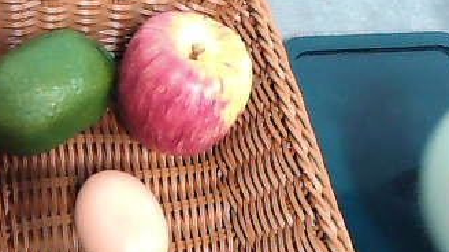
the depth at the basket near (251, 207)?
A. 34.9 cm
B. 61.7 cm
A.
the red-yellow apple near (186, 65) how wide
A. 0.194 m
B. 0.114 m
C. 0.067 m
C.
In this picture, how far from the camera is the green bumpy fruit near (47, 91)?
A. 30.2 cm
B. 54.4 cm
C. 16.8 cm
A.
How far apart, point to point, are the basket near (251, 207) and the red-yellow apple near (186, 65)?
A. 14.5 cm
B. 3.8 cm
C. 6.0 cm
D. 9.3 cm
D.
